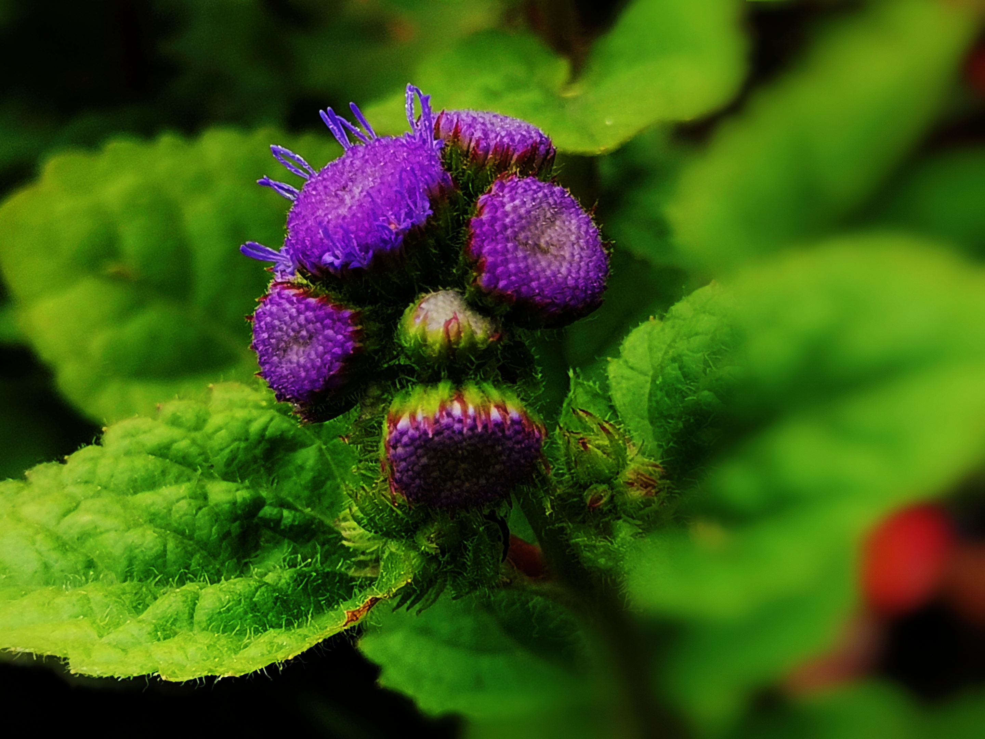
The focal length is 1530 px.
Q1. Width of the cluster of purple flowers please. I need it in centimeters. Leave out the unit.
A1. 1.3

Q2. What's the z-distance of the green leaf at (482, 655) from the camera, in centimeters? Leave out the unit.
A2. 6.9

